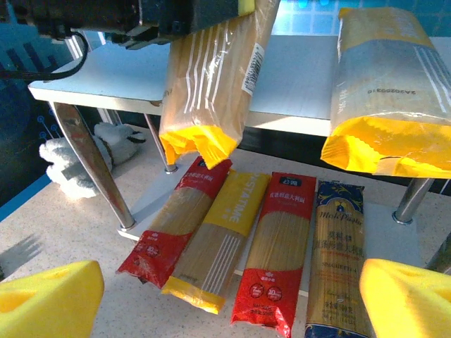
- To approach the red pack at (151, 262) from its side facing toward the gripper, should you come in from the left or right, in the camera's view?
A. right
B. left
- A
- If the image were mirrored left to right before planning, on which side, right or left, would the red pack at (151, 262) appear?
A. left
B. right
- B
